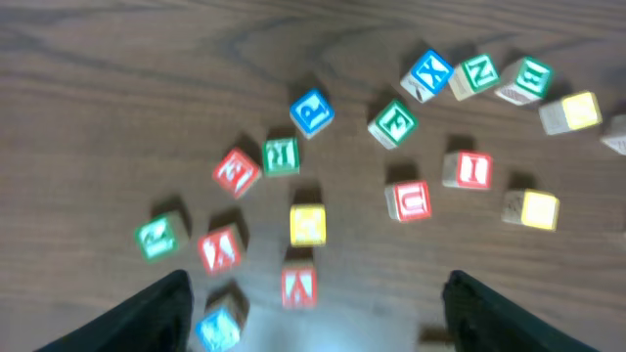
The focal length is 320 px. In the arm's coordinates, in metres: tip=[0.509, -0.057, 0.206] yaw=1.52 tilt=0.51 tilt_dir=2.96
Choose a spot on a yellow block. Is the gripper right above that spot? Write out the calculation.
Yellow block: at (307, 216)
Where the gripper would land: (299, 226)
Gap right in the image ≈ 0.007 m
Gap up in the image ≈ 0.008 m
Image right, in the arm's axes = (cos(yaw), sin(yaw)) = (cos(1.52), sin(1.52)) = (0.051, 0.999)
Image up, in the arm's axes = (-sin(yaw), cos(yaw)) = (-0.999, 0.051)
Move = gap right × image right + gap up × image up = 0.007 × (0.051, 0.999) + 0.008 × (-0.999, 0.051) = (-0.008, 0.007) m
Target = tip + move = (0.509, -0.057) + (-0.008, 0.007) = (0.501, -0.050) m
Length of the move = √((-0.008)² + 0.007²) = 0.011 m
Lined up (within 0.02 m)? 0.011 < 0.02, so yes
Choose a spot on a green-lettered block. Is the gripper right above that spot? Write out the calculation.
Green-lettered block: at (281, 154)
Where the gripper would land: (299, 226)
Gap right in the image ≈ -0.016 m
Gap up in the image ≈ 0.061 m
Image right, in the arm's axes = (cos(yaw), sin(yaw)) = (cos(1.52), sin(1.52)) = (0.051, 0.999)
Image up, in the arm's axes = (-sin(yaw), cos(yaw)) = (-0.999, 0.051)
Move = gap right × image right + gap up × image up = -0.016 × (0.051, 0.999) + 0.061 × (-0.999, 0.051) = (-0.062, -0.013) m
Target = tip + move = (0.509, -0.057) + (-0.062, -0.013) = (0.447, -0.070) m
Length of the move = √((-0.062)² + (-0.013)²) = 0.063 m
Lined up (within 0.02 m)? 0.063 ≥ 0.02, so no
